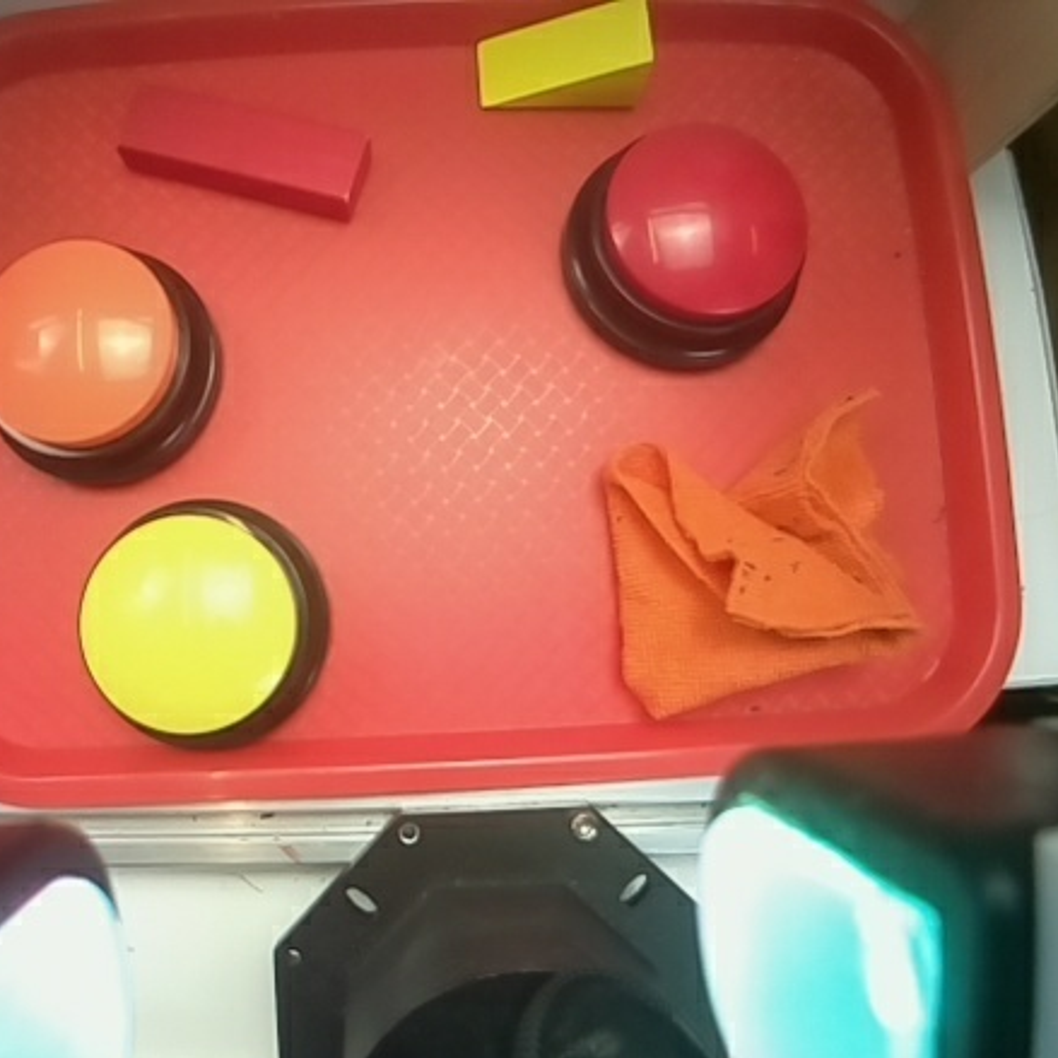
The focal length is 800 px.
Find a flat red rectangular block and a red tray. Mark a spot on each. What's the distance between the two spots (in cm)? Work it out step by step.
Flat red rectangular block: pixel (244, 150), depth ≈ 29.7 cm
Red tray: pixel (444, 410), depth ≈ 30.3 cm
Difference in the image plane ≈ 12.6 cm
Depth difference = 30.3 − 29.7 = 0.6 cm
Total distance = √(difference in the image plane² + depth difference²) = √(12.6² + 0.6²) = 12.6 cm
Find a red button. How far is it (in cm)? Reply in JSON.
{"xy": [688, 237], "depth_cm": 26.7}
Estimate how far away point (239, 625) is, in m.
0.259
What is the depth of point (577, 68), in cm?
29.4
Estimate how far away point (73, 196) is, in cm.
30.8
